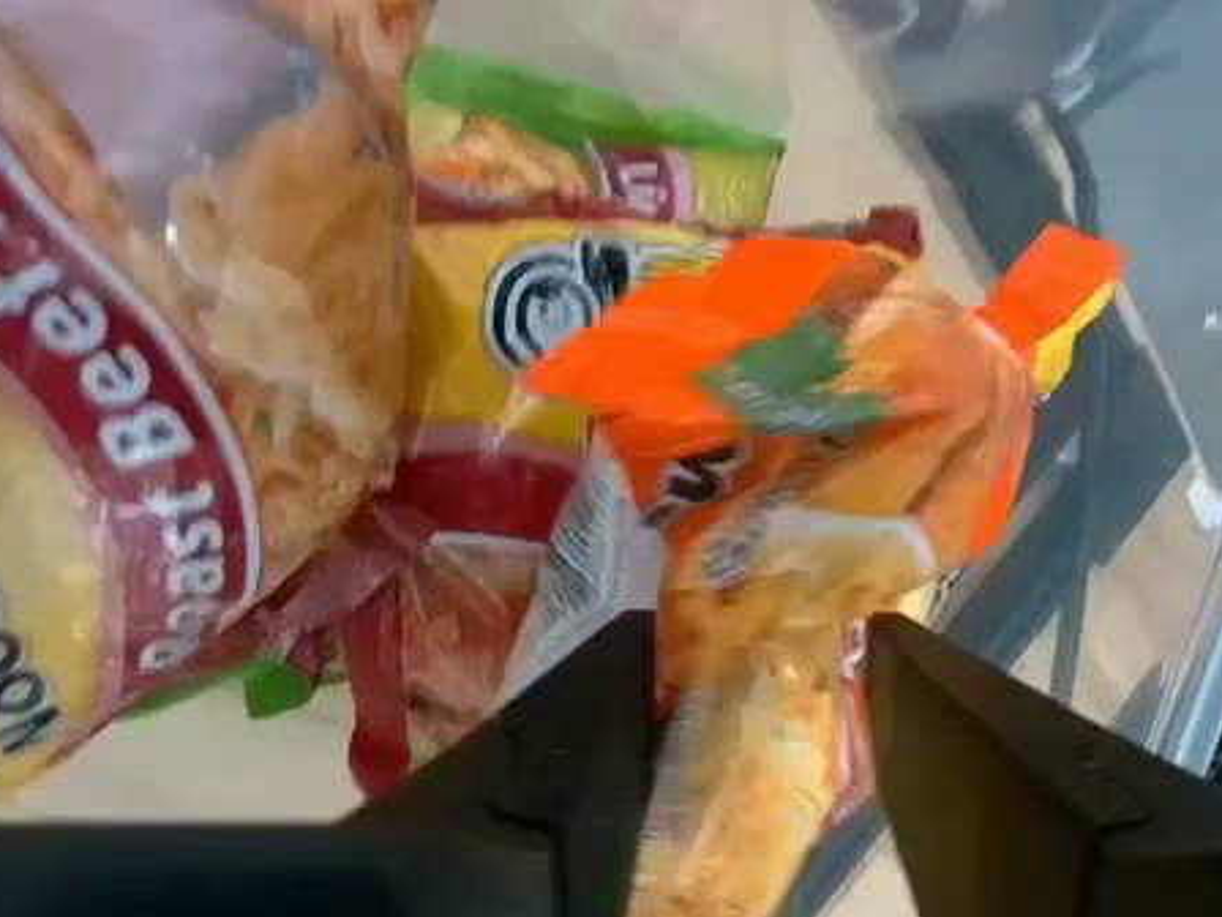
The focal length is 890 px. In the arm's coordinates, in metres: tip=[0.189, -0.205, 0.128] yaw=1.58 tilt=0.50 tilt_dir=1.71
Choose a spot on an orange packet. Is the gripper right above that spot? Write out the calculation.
Orange packet: pixel (816, 465)
Going straight down, the gripper lands at: (763, 647)
Error right in the picture ≈ 0.001 m
Error up in the picture ≈ 0.025 m
Picture right, in the arm's axes = (cos(yaw), sin(yaw)) = (cos(1.58), sin(1.58)) = (-0.009, 1.000)
Picture up, in the arm's axes = (-sin(yaw), cos(yaw)) = (-1.000, -0.009)
Move = error right × picture right + error up × picture up = 0.001 × (-0.009, 1.000) + 0.025 × (-1.000, -0.009) = (-0.025, 0.001) m
Target = tip + move = (0.189, -0.205) + (-0.025, 0.001) = (0.164, -0.204) m
Length of the move = √((-0.025)² + 0.001²) = 0.025 m
Lined up (within 0.02 m)? 0.025 ≥ 0.02, so no
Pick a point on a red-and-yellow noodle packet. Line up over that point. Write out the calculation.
Red-and-yellow noodle packet: pixel (55, 465)
Going straight down, the gripper lands at: (763, 647)
Error right in the picture ≈ -0.072 m
Error up in the picture ≈ 0.024 m
Picture right, in the arm's axes = (cos(yaw), sin(yaw)) = (cos(1.58), sin(1.58)) = (-0.009, 1.000)
Picture up, in the arm's axes = (-sin(yaw), cos(yaw)) = (-1.000, -0.009)
Move = error right × picture right + error up × picture up = -0.072 × (-0.009, 1.000) + 0.024 × (-1.000, -0.009) = (-0.023, -0.072) m
Target = tip + move = (0.189, -0.205) + (-0.023, -0.072) = (0.166, -0.277) m
Length of the move = √((-0.023)² + (-0.072)²) = 0.076 m
Lined up to begin with (within 0.02 m)? 0.076 ≥ 0.02, so no
